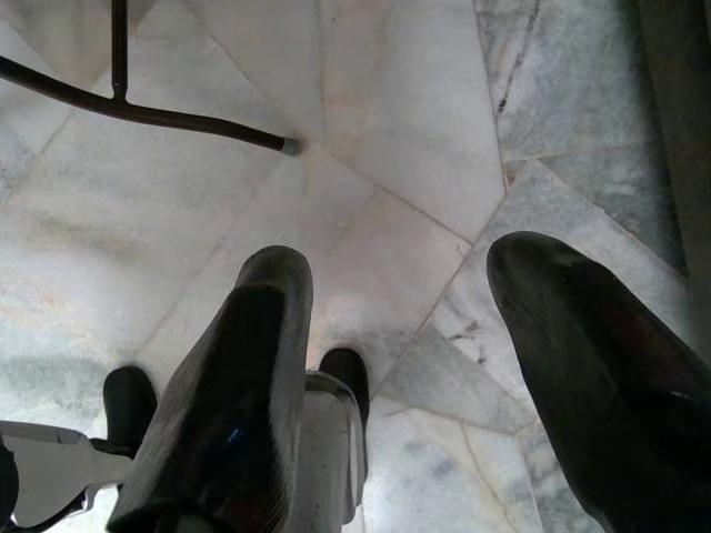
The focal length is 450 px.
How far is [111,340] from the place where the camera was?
0.662m

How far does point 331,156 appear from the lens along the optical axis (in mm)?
681

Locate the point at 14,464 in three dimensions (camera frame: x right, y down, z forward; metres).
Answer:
(-0.296, 0.175, 0.382)

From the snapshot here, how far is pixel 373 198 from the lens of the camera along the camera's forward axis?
0.671 meters

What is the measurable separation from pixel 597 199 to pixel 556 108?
0.154m

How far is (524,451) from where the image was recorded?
2.046 ft

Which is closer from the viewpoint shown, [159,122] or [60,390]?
[159,122]

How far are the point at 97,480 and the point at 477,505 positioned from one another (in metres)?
0.484

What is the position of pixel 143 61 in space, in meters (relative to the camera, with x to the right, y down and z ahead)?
(-0.343, -0.321, 0.708)

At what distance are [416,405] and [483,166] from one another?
1.212 feet

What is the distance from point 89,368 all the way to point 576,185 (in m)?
0.779

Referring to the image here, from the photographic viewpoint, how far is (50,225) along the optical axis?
2.248 feet

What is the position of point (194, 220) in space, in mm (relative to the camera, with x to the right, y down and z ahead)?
(-247, -63, 676)

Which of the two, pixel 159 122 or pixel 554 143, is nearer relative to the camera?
pixel 159 122

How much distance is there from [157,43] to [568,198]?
69.0cm

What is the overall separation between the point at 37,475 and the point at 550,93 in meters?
0.796

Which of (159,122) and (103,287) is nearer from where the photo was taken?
(159,122)

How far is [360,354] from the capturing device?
64.7 centimetres

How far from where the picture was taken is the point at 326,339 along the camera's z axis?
65.1cm

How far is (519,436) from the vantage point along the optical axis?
625 millimetres

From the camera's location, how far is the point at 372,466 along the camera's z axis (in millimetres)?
631
